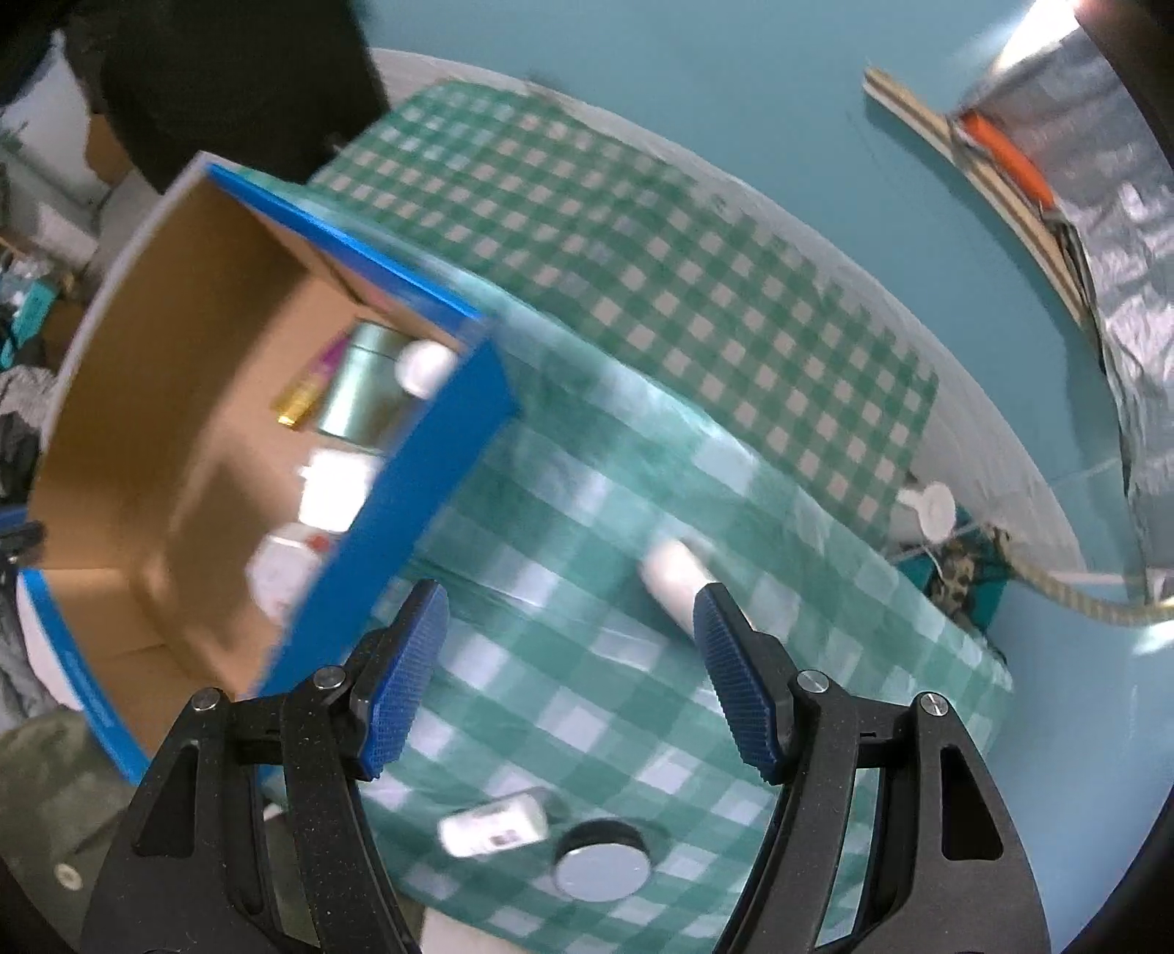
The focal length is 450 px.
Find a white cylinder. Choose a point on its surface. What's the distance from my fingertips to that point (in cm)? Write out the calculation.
Where the fingertips would meet: at (572, 599), depth ≈ 12.9 cm
White cylinder: at (671, 575), depth ≈ 20.5 cm
Forward = object depth - fingertip depth = 20.5 - 12.9 = 7.6 cm
Right of the fingertips ≈ 4.7 cm
Down from the fingertips ≈ 1.1 cm
Distance = √(forward² + right² + down²) = √(7.6² + 4.7² + 1.1²) = 9.0 cm
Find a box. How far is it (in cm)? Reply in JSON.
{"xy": [411, 469], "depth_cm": 15.7}
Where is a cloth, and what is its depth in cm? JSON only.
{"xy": [624, 293], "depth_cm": 59.7}
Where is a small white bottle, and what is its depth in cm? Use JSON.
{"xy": [495, 829], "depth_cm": 19.1}
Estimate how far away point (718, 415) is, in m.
0.594
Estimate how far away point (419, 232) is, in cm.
62.5
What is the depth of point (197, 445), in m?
0.240
